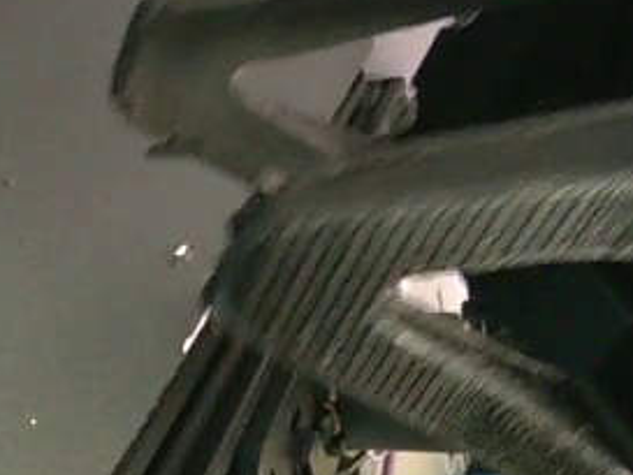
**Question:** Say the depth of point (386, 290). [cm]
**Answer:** 9.1 cm

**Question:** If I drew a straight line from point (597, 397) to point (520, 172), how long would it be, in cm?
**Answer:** 4.7 cm

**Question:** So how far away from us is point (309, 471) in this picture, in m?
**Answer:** 0.388 m

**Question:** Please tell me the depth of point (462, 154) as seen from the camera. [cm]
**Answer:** 8.9 cm

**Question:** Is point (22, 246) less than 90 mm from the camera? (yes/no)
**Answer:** No

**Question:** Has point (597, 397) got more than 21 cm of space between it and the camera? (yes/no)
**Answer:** No

